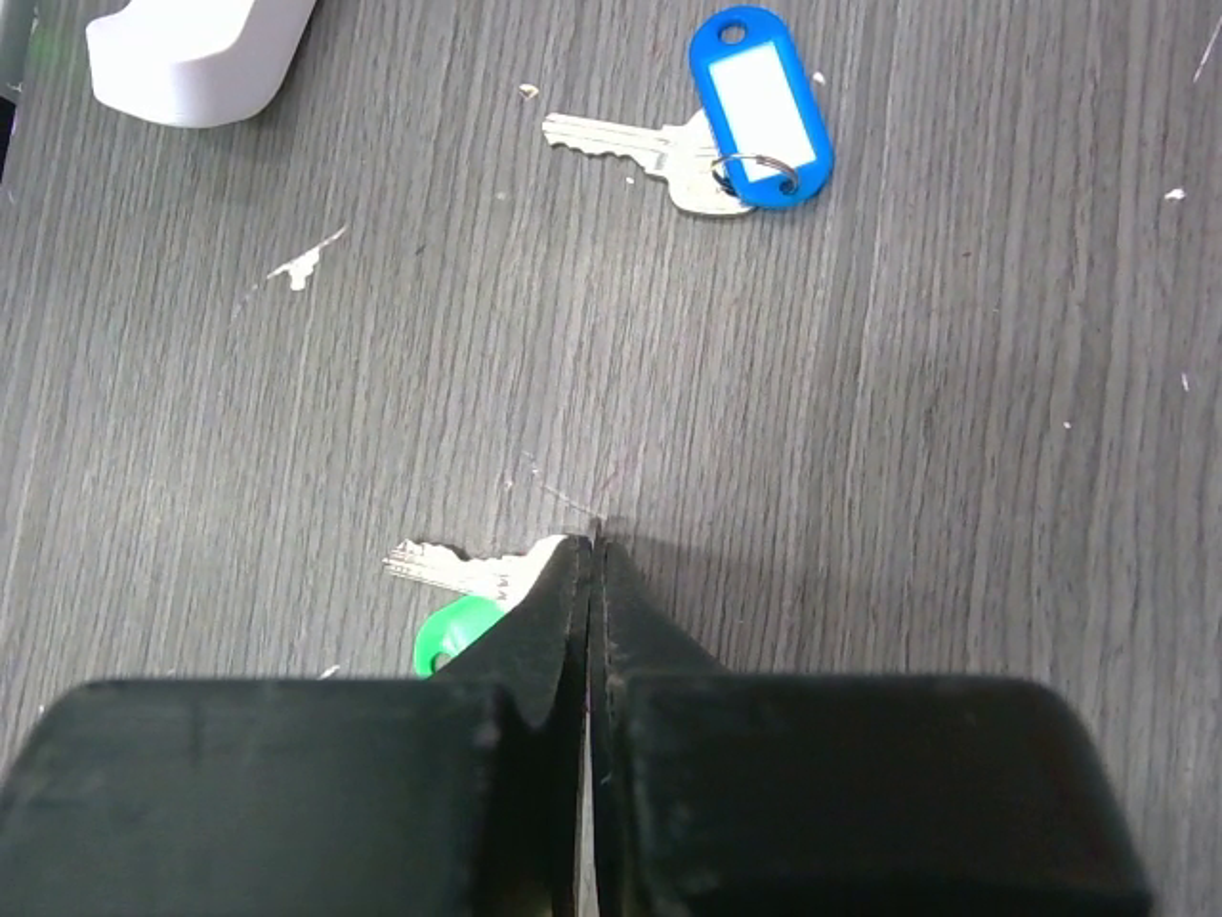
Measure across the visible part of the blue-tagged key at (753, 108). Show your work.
Real size: about 2.1 cm
Opposite edges: (710, 123), (810, 90)
Apparent size = sqrt((810 - 710)^2 + (123 - 90)^2) = 105 px
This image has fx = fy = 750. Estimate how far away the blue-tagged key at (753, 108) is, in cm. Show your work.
Depth = focal length * real size / apparent size = 750 * 2.1 / 105 = 15.0 cm
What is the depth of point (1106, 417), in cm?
14.2
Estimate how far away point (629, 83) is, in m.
0.168
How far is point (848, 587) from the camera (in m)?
0.149
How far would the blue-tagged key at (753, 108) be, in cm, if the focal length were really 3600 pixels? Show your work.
Depth = focal length * real size / apparent size = 3600 * 2.1 / 105 = 72.0 cm
